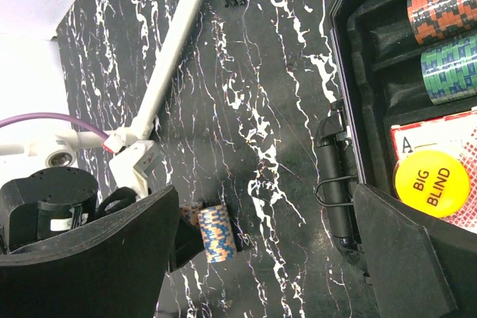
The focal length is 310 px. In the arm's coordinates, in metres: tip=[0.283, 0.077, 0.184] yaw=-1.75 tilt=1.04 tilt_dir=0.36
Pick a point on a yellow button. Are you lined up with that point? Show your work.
Yellow button: at (431, 180)
Going straight down, the gripper lands at: (372, 167)
Gap right in the image ~ 0.042 m
Gap up in the image ~ -0.008 m
Image right, in the arm's axes = (cos(yaw), sin(yaw)) = (cos(-1.75), sin(-1.75)) = (-0.178, -0.984)
Image up, in the arm's axes = (-sin(yaw), cos(yaw)) = (0.984, -0.178)
Move = gap right * image right + gap up * image up = 0.042 * (-0.178, -0.984) + (-0.008) * (0.984, -0.178) = (-0.015, -0.040) m
New position = tip + move = (0.283, 0.077) + (-0.015, -0.040) = (0.268, 0.037) m
Length of the move = sqrt((-0.015)**2 + (-0.040)**2) = 0.043 m
Lined up (within 0.02 m)? 0.043 >= 0.02, so no
